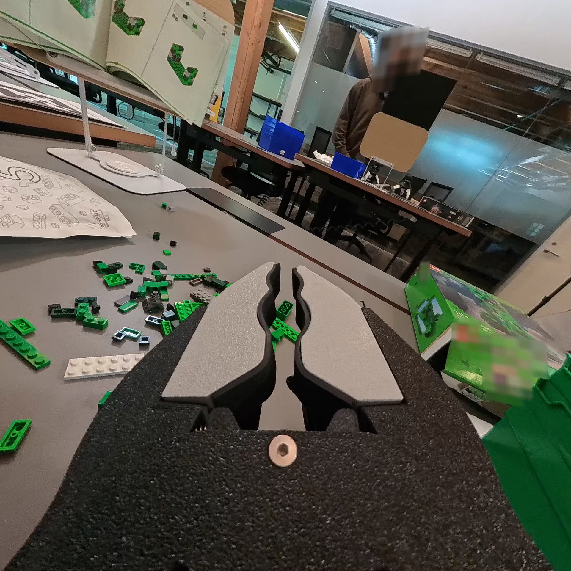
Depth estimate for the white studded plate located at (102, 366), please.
It's roughly 18.2 cm from the lens.

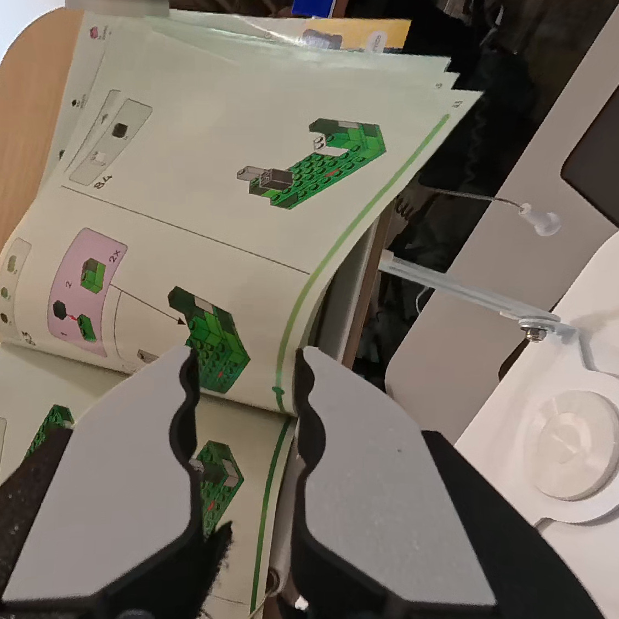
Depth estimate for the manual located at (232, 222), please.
It's roughly 19.0 cm from the lens.

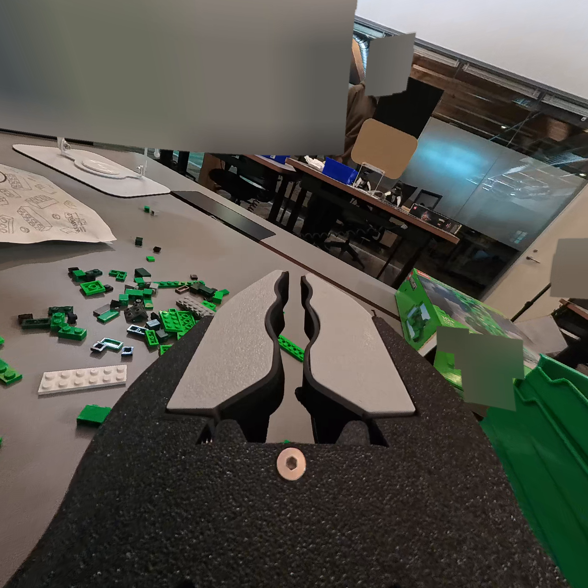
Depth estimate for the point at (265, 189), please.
It's roughly 197.2 cm from the lens.

